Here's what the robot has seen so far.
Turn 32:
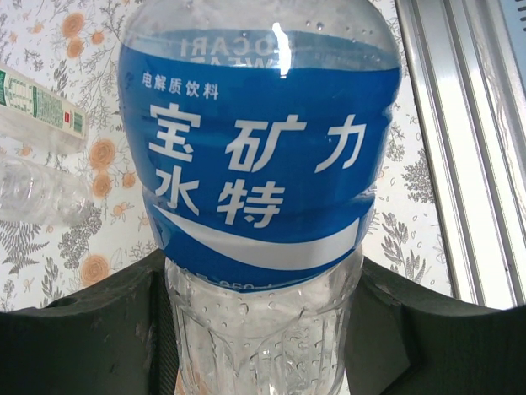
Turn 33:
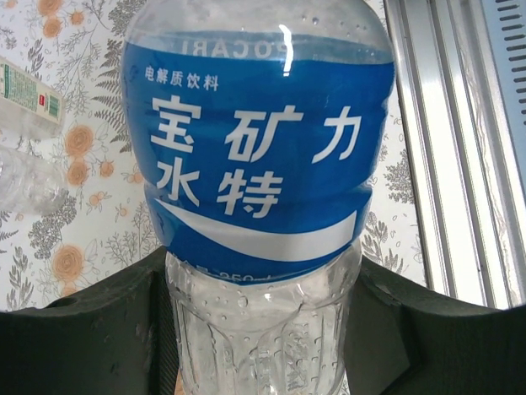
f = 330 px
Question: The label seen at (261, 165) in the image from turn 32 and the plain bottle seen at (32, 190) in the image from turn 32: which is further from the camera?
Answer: The plain bottle is deeper.

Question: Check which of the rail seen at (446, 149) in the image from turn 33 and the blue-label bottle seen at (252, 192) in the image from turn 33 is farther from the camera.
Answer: The rail is deeper.

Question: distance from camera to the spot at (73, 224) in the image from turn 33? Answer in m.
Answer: Roughly 0.379 m from the viewpoint.

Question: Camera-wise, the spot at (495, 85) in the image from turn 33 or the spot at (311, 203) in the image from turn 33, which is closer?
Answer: The spot at (311, 203) in the image from turn 33 is in front.

